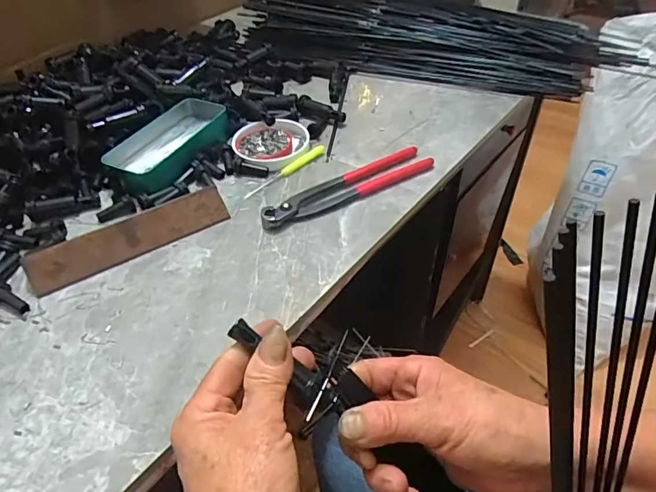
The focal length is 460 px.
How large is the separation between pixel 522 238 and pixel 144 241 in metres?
1.395

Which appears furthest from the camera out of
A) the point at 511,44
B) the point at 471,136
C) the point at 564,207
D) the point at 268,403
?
the point at 564,207

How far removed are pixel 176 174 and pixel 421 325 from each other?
0.695 m

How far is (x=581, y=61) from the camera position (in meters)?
0.672

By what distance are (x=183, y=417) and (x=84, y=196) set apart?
348mm

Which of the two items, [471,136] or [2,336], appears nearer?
[2,336]

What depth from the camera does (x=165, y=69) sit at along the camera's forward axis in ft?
2.172

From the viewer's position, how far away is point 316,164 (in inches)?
20.99

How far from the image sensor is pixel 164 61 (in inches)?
26.47

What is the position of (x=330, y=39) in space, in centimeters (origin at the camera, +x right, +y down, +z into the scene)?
(0.4, -33.3, 74.8)

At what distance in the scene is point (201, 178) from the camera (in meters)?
0.515

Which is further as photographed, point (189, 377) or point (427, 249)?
point (427, 249)

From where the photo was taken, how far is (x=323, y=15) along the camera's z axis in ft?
2.519

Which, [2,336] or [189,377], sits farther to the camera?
[2,336]

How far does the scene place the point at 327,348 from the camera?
1.193m

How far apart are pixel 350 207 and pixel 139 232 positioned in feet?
0.679

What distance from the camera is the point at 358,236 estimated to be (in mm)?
448

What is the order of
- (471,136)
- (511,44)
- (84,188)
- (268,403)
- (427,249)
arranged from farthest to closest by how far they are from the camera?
(427,249) > (511,44) > (471,136) > (84,188) > (268,403)

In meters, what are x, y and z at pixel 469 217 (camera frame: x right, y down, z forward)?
(0.416, -0.082, 1.363)

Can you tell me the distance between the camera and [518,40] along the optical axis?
0.674 meters

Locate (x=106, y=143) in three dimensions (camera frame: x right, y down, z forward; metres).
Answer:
(-0.255, -0.117, 0.534)

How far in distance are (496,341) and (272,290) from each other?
1046 millimetres

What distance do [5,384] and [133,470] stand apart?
0.135 metres
